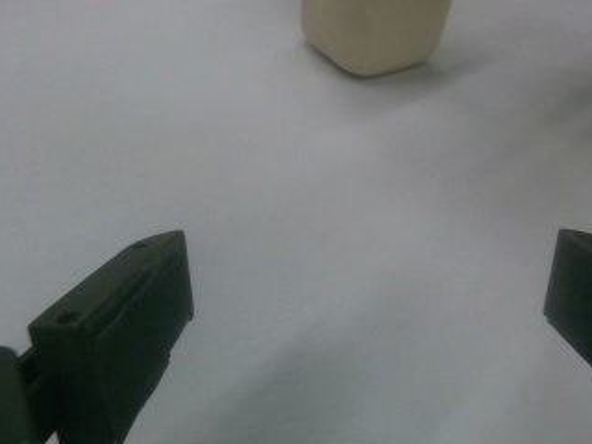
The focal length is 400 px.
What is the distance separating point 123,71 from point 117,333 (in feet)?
0.778

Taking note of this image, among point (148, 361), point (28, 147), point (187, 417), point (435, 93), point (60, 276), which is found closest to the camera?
point (148, 361)

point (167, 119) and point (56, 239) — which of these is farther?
point (167, 119)

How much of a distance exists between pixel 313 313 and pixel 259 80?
0.167 m

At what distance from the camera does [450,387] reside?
0.449ft

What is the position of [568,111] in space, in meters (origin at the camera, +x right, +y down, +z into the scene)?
(0.185, -0.075, 0.256)

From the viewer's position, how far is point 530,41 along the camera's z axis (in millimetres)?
323

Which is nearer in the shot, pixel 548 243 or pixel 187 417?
pixel 187 417

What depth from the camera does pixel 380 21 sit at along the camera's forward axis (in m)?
0.230

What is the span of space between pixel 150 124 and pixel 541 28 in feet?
1.125

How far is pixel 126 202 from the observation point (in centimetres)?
18.8

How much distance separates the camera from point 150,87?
24.9 centimetres

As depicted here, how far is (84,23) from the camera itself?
0.296m

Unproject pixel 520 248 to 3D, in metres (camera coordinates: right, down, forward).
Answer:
(0.104, 0.012, 0.178)

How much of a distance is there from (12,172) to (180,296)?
0.159m

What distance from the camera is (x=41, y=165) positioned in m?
0.201

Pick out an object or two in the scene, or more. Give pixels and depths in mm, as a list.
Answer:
- cup (378, 34): 236 mm

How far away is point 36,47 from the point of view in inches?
10.68
